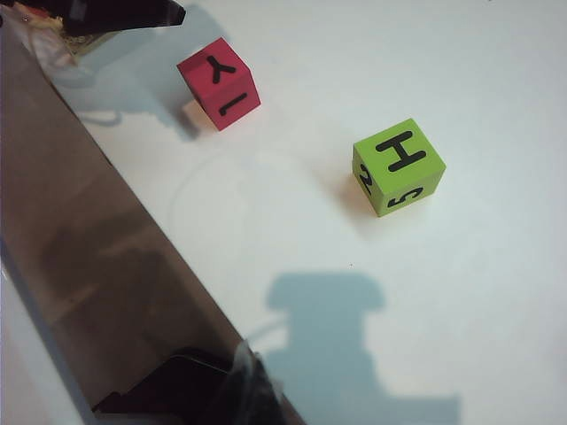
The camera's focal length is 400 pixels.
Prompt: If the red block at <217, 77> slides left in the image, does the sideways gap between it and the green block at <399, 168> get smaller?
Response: no

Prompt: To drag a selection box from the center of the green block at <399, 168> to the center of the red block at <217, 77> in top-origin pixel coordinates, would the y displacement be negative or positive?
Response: negative

